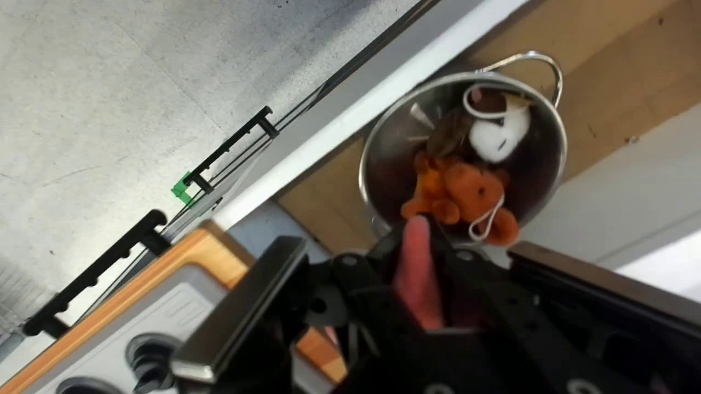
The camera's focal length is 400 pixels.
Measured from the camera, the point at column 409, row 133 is 27 cm away.
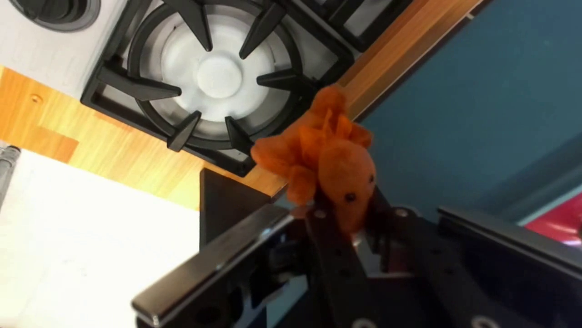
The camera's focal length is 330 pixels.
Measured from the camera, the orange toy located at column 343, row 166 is 13 cm away.
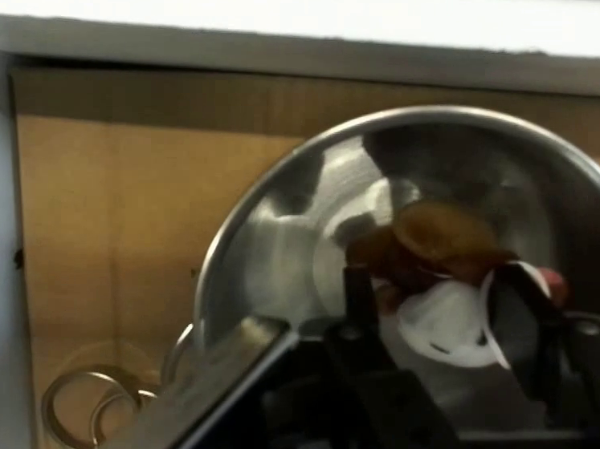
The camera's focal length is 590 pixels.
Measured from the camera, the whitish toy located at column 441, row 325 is 17 cm away.
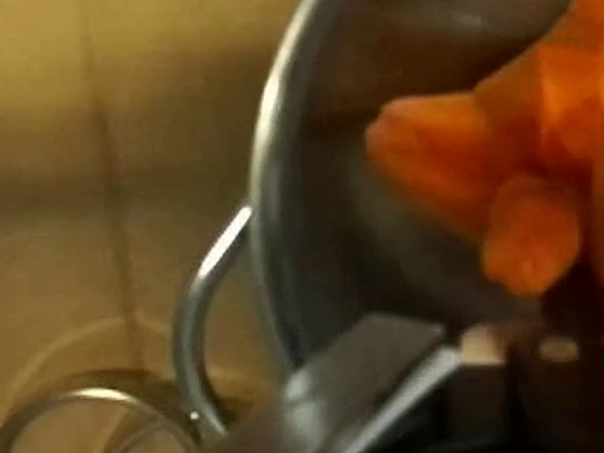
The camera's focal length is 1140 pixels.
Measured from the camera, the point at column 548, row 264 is 14 cm away.
